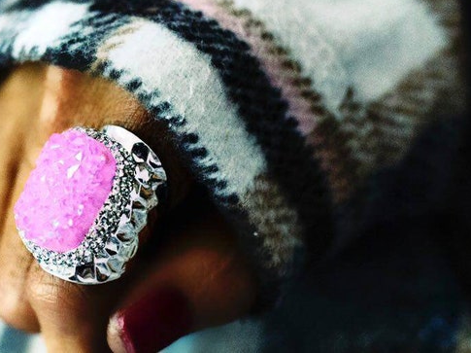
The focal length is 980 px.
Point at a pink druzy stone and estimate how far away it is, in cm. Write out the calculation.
Location: (65, 191)
Opposite edges: (39, 245), (91, 137)
Size in pixels = sqrt((91 - 39)^2 + (245 - 137)^2) = 120 px
Actual size ≈ 2.1 cm
Distance = focal length * actual size / size in pixels = 980 * 2.1 / 120 = 17.1 cm
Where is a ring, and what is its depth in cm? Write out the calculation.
Location: (88, 201)
Opposite edges: (53, 273), (125, 129)
Size in pixels = sqrt((125 - 53)^2 + (273 - 129)^2) = 161 px
Actual size ≈ 2.8 cm
Distance = focal length * actual size / size in pixels = 980 * 2.8 / 161 = 17.0 cm
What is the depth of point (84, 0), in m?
0.19
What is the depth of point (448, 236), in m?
0.22
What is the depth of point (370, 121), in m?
0.20
